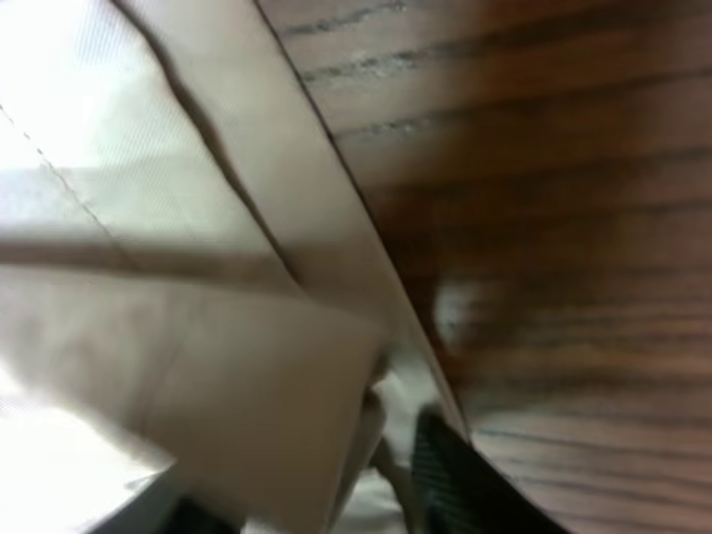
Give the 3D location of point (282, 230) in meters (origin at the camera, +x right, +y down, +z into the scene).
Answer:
(-0.013, -0.006, 0.082)

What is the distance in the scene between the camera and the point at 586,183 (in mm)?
70

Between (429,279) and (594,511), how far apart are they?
0.07 meters

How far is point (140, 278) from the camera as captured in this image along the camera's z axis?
0.304ft

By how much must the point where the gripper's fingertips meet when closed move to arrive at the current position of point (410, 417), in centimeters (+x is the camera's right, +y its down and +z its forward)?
(1.6, -0.5, 0.1)

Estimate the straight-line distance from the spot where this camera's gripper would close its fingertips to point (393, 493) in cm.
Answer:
2.5

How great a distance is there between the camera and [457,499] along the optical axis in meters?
0.07

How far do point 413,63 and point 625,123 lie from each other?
0.096 feet

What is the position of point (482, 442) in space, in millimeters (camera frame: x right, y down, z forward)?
(25, 35, 98)

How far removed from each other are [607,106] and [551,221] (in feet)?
0.06

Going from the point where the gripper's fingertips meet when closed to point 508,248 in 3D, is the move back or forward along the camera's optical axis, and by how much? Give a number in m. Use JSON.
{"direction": "back", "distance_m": 0.018}

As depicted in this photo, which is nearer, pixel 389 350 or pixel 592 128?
pixel 592 128

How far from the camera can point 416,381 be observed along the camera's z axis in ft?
0.30

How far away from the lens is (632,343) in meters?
0.08

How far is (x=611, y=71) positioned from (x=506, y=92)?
13 millimetres

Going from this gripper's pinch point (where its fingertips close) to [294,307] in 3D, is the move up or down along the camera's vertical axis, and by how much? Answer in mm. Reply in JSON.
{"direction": "up", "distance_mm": 27}

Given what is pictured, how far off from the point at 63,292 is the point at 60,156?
2.9cm

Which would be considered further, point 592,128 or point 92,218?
point 92,218

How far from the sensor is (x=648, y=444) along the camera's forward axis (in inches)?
3.58

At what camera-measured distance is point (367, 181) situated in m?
0.07

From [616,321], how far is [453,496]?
39 millimetres

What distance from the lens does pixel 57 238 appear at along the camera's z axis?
0.09 m

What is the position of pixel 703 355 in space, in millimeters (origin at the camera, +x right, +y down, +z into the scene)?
(56, 14, 80)

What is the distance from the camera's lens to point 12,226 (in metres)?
0.09

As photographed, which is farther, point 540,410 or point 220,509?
point 540,410
